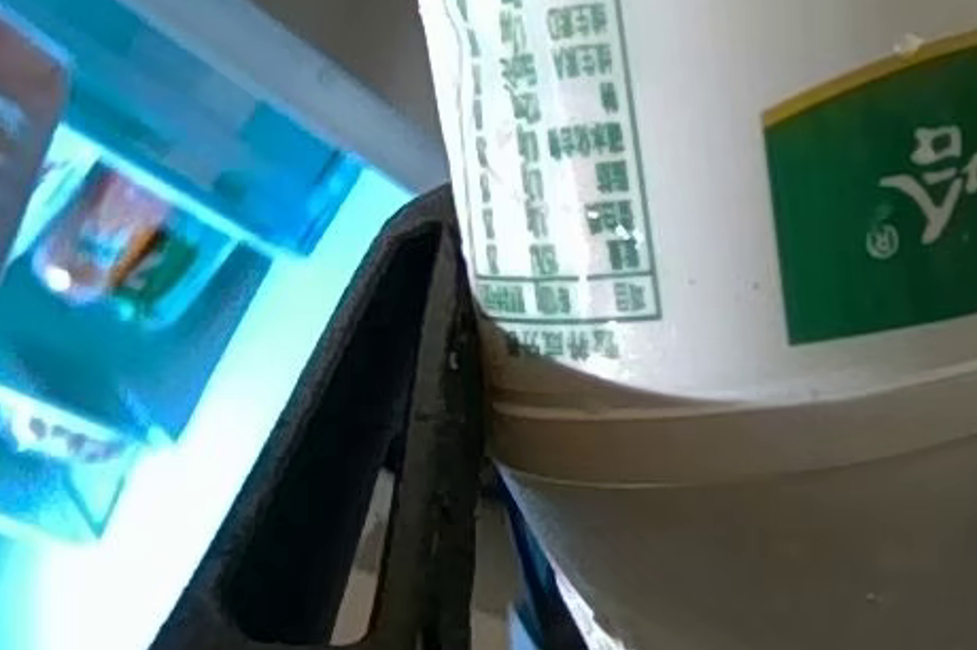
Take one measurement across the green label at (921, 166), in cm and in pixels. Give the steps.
Physical size ≈ 2.0 cm
Opposite edges: (903, 57), (947, 319)
Size in pixels = √((947 - 903)² + (319 - 57)²) = 266 px
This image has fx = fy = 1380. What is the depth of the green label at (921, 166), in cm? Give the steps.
Depth = focal length · physical size / size in pixels = 1380 · 2.0 / 266 = 10.4 cm
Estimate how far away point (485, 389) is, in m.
0.117
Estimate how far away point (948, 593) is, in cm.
11.2
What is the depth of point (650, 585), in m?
0.112
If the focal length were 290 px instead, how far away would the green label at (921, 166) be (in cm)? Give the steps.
Depth = focal length · physical size / size in pixels = 290 · 2.0 / 266 = 2.2 cm
